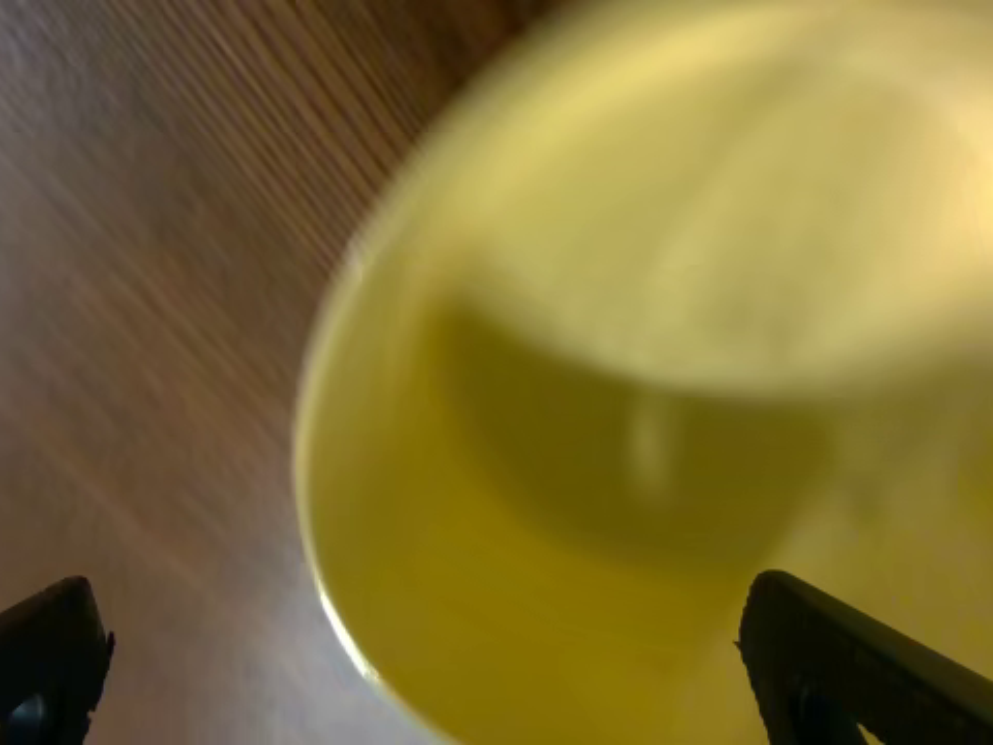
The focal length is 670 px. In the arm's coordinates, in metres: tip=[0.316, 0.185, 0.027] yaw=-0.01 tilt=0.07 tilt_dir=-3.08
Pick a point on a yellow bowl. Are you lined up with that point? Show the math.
Yellow bowl: at (559, 487)
Going straight down, the gripper lands at: (430, 548)
Offset right in the picture ≈ 0.023 m
Offset up in the picture ≈ -0.003 m
Picture right, in the arm's axes = (cos(yaw), sin(yaw)) = (cos(-0.01), sin(-0.01)) = (1.000, -0.010)
Picture up, in the arm's axes = (-sin(yaw), cos(yaw)) = (0.010, 1.000)
Move = offset right · picture right + offset up · picture up = 0.023 · (1.000, -0.010) + (-0.003) · (0.010, 1.000) = (0.023, -0.003) m
New position = tip + move = (0.316, 0.185) + (0.023, -0.003) = (0.339, 0.182) m
Distance to move = √(0.023² + (-0.003)²) = 0.023 m
Lined up (within 0.02 m)? 0.023 ≥ 0.02, so no
